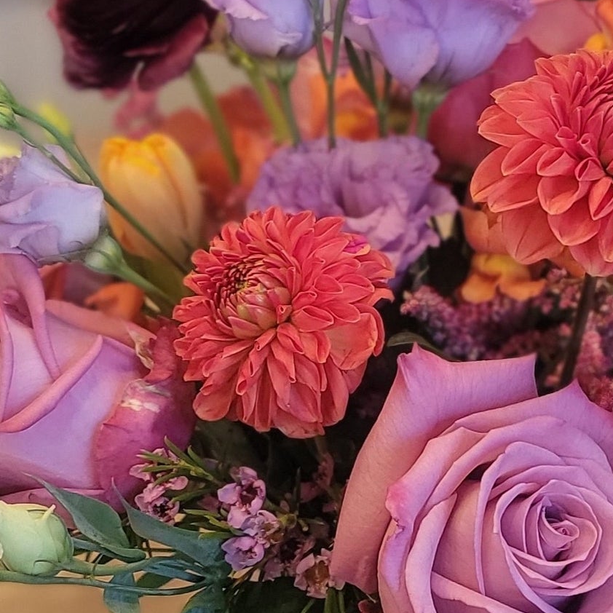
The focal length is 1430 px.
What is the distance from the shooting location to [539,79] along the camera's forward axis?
453 mm

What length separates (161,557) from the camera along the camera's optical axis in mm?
503

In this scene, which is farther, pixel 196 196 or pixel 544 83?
pixel 196 196

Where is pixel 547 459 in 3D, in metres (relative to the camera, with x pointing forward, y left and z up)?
(0.45, -0.08, -0.05)

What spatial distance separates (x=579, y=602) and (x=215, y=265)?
159mm

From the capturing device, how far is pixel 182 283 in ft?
1.86

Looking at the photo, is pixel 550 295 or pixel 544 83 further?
pixel 550 295

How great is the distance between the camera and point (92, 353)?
1.62 feet

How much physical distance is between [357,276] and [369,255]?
0.02 metres

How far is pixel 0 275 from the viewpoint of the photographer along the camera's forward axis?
519mm

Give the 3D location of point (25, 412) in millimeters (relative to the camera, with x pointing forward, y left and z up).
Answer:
(479, 91, -34)

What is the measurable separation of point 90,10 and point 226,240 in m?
0.15

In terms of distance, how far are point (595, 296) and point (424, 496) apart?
130mm

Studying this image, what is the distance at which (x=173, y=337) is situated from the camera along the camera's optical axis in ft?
1.68

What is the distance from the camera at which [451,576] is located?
44 cm

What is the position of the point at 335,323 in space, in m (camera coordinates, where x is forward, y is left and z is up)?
(0.45, -0.01, -0.01)

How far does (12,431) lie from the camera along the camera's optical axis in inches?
18.8

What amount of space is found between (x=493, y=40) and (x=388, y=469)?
17 cm

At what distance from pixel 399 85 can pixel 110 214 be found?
0.13 m

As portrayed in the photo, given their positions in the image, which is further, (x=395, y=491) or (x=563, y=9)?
(x=563, y=9)

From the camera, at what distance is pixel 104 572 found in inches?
18.8
